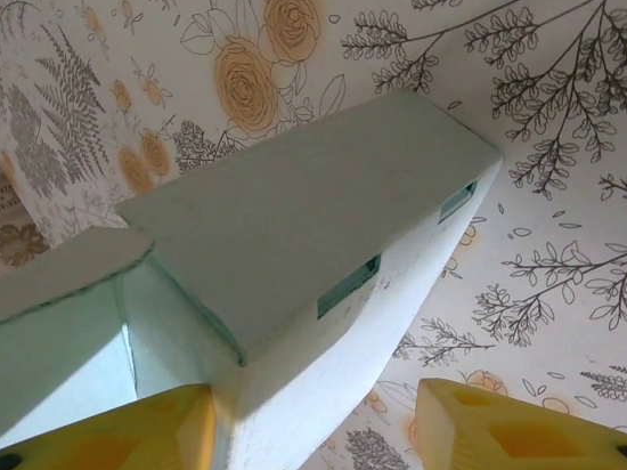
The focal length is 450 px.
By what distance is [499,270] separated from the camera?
0.496 ft

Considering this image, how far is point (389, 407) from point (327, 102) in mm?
157

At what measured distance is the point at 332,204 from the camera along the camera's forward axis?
3.85 inches

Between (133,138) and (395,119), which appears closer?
(395,119)

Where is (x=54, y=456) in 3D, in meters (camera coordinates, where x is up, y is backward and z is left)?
(-0.032, -0.064, 0.038)

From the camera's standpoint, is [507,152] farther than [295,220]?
Yes

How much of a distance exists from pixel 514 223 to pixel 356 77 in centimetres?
7.2

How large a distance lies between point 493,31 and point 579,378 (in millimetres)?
115

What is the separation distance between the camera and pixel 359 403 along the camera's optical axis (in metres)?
0.246

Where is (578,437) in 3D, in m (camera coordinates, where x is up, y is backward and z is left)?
(-0.030, -0.066, -0.040)

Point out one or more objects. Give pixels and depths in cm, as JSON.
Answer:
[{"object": "box", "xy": [308, 223], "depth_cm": 9.3}]

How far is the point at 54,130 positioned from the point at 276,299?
1.245 ft

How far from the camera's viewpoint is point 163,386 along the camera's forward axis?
105 mm

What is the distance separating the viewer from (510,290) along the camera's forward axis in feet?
0.498

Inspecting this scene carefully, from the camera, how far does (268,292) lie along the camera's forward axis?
0.262 feet

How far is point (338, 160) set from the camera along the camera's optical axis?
109 millimetres

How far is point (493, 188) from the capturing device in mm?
140

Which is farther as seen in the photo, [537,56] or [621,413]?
[621,413]
